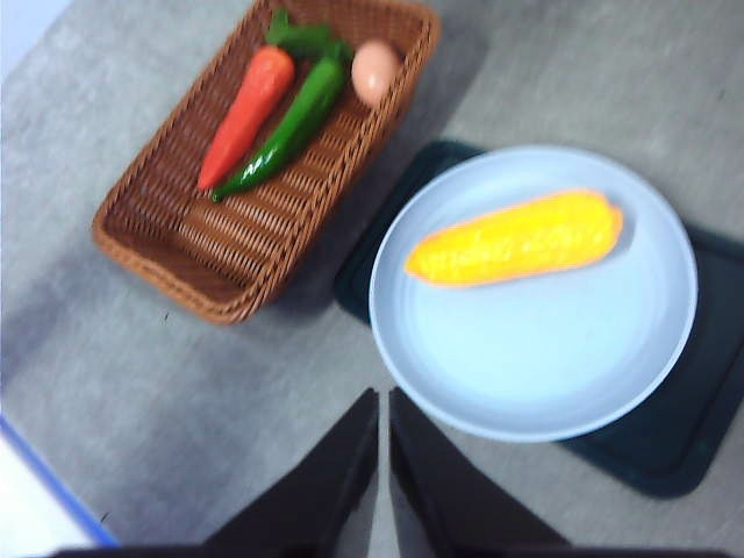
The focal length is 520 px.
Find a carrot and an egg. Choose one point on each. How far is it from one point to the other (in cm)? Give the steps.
Carrot: pixel (270, 74), depth ≈ 45.8 cm
Egg: pixel (376, 64), depth ≈ 42.1 cm
Difference across the image ≈ 9.3 cm
Depth difference = 45.8 - 42.1 = 3.7 cm
Straight-line distance = √(difference across the image² + depth difference²) = √(9.3² + 3.7²) = 10.0 cm
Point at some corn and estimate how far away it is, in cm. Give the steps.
Position in the image: (566, 229)
Edge pixels: (406, 270), (622, 216)
Span in pixels = √((622 - 406)² + (270 - 216)²) = 223 px
Real span ≈ 14.0 cm
Distance from the camera = focal length · real span / span in pixels = 520 · 14.0 / 223 = 32.6 cm
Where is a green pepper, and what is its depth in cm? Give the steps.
Position in the image: (308, 111)
Edge pixels: (241, 191), (343, 64)
Span in pixels = √((343 - 241)² + (191 - 64)²) = 163 px
Real span ≈ 14.0 cm
Distance from the camera = focal length · real span / span in pixels = 520 · 14.0 / 163 = 44.7 cm
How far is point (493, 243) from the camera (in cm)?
32.8
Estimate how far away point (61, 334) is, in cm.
48.0
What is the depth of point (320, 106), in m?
0.444
